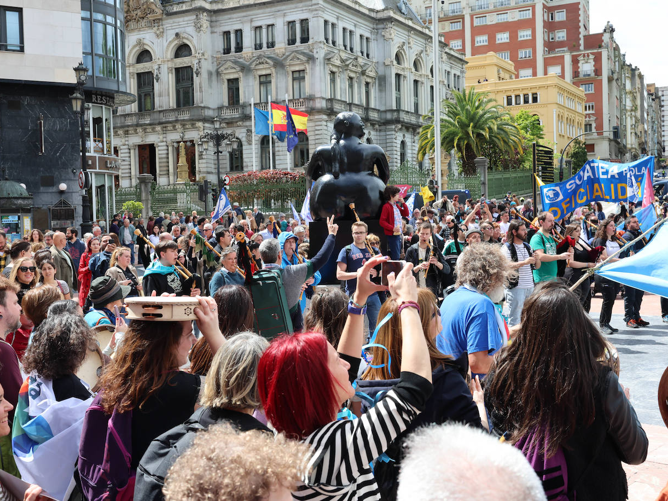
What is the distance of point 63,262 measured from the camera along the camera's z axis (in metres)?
11.5

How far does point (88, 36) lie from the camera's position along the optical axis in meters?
31.9

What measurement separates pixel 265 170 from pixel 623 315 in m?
32.9

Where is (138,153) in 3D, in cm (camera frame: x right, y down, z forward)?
(-1721, -854, 6057)

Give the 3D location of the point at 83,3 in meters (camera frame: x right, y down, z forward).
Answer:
(-11.55, -11.44, 31.89)

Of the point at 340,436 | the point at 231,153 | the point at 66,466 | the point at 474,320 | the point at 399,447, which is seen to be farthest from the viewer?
the point at 231,153

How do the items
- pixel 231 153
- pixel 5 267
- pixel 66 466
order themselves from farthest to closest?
pixel 231 153 → pixel 5 267 → pixel 66 466

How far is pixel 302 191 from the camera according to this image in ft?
126

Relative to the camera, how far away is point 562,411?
2765 mm

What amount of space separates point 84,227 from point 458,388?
2207 cm

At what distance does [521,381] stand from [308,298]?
8.17m

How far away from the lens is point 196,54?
2222 inches

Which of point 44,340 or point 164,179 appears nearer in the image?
point 44,340

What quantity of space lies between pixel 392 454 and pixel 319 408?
604mm

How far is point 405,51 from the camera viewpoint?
6158 centimetres

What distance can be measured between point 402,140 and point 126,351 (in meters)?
60.3

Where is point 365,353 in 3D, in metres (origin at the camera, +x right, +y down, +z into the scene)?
(0.20, 0.65, 4.31)

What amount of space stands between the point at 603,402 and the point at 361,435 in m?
1.07

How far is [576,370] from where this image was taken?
280cm

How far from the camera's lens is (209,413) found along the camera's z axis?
268 centimetres

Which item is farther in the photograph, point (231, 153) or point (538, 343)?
point (231, 153)

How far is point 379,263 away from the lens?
143 inches

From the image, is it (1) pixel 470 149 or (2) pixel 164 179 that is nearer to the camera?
(1) pixel 470 149
